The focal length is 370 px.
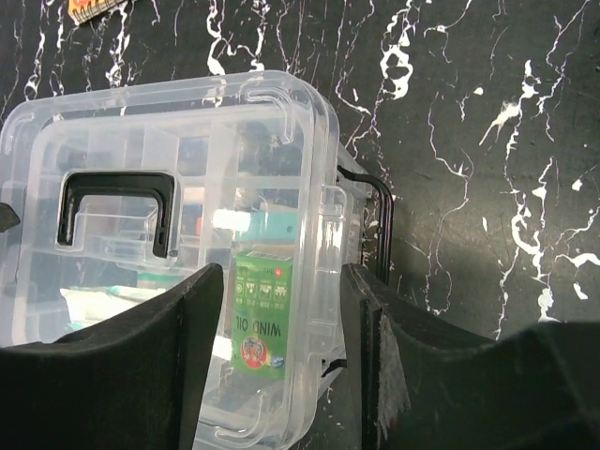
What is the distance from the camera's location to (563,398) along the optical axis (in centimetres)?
3.3

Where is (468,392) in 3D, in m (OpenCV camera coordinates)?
(0.023, 0.022, 0.050)

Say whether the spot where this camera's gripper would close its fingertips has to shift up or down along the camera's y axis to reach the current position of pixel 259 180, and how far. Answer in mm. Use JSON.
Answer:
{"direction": "up", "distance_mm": 40}

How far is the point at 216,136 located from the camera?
0.628 ft

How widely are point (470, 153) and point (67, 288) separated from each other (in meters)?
0.279

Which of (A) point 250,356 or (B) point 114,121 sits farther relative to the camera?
(B) point 114,121

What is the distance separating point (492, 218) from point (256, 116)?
0.576ft

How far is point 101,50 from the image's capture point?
0.413 m

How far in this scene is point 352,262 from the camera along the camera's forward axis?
0.901ft

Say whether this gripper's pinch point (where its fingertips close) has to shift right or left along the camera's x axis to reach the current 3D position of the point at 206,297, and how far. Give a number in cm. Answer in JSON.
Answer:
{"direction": "left", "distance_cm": 2.2}

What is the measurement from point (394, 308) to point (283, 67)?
0.284 meters

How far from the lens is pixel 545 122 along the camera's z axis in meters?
0.244

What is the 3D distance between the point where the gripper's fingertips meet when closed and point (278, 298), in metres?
0.025

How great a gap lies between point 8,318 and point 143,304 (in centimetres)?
21.2

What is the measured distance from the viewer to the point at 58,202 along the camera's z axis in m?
0.233

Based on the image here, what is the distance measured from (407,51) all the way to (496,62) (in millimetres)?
64

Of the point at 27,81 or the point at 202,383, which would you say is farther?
the point at 27,81

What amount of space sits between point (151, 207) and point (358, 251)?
0.507 ft

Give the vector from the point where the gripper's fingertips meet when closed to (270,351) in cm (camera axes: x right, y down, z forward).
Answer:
(-0.6, 4.0, 2.1)

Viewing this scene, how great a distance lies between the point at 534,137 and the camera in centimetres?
24.6

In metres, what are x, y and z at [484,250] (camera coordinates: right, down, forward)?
(0.127, 0.015, 0.253)

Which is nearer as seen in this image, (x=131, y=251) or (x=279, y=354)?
(x=279, y=354)

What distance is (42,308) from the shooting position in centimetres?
22.9

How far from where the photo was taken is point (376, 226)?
283 millimetres

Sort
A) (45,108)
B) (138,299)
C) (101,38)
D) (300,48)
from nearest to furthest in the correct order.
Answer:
(138,299) < (45,108) < (300,48) < (101,38)

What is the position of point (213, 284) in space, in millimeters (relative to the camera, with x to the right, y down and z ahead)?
(-31, 20, 130)

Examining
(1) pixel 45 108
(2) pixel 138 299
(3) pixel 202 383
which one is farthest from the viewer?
(1) pixel 45 108
